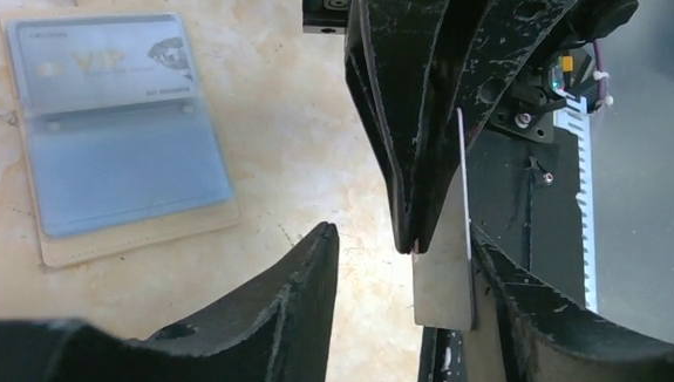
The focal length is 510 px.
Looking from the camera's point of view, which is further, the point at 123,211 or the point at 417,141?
the point at 123,211

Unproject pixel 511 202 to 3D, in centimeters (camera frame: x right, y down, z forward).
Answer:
(13.9, 0.9, 39.0)

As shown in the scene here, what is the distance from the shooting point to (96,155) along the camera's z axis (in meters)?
0.298

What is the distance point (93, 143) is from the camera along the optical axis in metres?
0.299

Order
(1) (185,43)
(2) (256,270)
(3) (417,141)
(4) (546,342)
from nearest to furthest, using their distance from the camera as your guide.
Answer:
(4) (546,342), (3) (417,141), (2) (256,270), (1) (185,43)

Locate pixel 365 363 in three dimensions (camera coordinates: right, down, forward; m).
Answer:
(0.018, 0.106, 0.315)

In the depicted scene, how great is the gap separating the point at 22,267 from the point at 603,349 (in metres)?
0.289

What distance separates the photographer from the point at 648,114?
488mm

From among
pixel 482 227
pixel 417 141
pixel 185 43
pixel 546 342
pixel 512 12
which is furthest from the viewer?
pixel 482 227

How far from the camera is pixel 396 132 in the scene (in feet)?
0.521

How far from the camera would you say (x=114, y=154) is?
0.988 feet

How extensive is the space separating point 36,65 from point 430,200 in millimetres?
247

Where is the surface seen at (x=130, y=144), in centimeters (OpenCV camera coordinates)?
(-11.8, -2.7, 30.6)

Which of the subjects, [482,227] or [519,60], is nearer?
[519,60]

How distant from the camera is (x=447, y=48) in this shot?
143mm

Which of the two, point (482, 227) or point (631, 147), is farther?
point (631, 147)

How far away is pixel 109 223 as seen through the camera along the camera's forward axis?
28.5 cm

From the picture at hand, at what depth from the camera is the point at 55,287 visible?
279 millimetres

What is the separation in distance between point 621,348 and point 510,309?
25mm

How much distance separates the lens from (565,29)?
382 mm

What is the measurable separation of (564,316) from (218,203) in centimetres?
25.4

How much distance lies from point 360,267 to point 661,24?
50.2cm

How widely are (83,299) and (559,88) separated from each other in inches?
16.30
